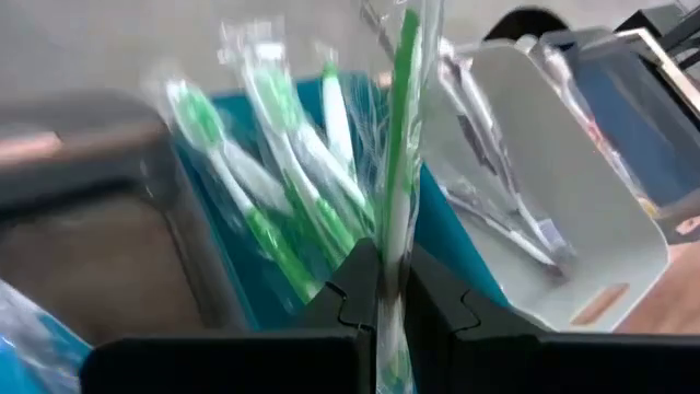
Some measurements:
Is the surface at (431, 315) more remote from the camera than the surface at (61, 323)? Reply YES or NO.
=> NO.
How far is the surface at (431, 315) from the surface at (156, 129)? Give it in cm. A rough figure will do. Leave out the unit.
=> 14
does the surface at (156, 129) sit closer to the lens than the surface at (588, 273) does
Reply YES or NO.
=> YES.
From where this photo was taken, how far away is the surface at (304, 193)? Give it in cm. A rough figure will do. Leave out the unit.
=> 17
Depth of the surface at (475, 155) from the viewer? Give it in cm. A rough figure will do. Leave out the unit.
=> 27
